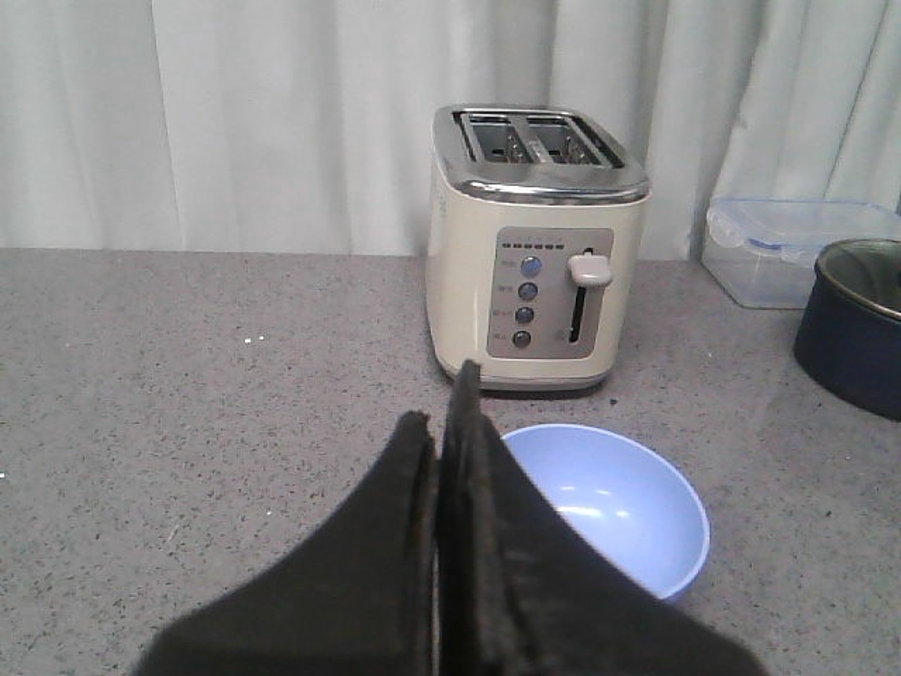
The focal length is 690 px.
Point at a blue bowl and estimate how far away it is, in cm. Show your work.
Pixel: (624, 499)
Opposite edges: (550, 423), (698, 572)
Size in pixels = sqrt((698 - 550)^2 + (572 - 423)^2) = 210 px
Actual size ≈ 12.5 cm
Depth = focal length * actual size / size in pixels = 690 * 12.5 / 210 = 41.1 cm
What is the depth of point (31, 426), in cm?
50.5
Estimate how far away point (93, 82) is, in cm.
67.1
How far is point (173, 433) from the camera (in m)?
0.504
